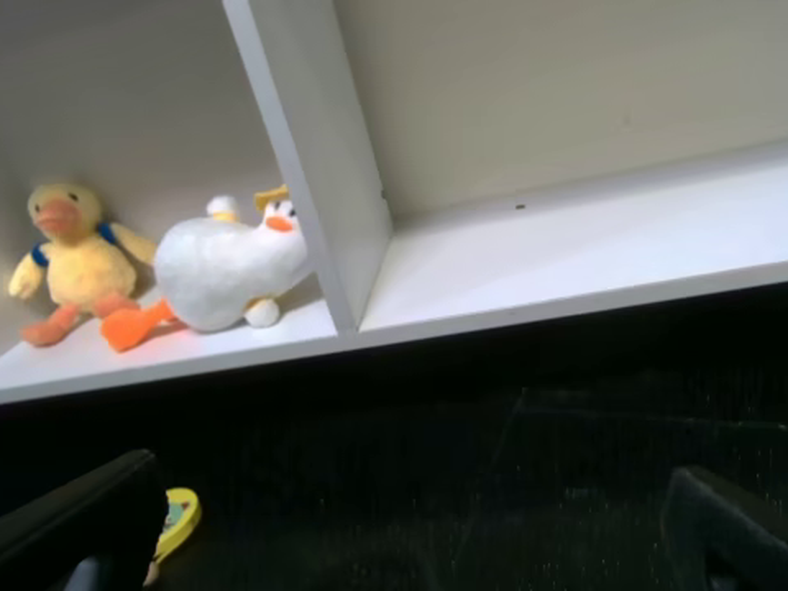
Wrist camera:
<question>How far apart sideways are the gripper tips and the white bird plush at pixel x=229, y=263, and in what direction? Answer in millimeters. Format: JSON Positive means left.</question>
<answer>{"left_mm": 126}</answer>
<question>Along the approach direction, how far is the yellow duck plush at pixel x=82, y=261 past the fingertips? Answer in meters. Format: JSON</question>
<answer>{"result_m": 0.316}</answer>
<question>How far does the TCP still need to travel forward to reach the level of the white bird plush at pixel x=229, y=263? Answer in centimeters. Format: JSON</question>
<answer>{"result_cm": 23.6}</answer>
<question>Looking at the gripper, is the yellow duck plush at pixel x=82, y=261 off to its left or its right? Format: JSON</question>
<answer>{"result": "left"}</answer>
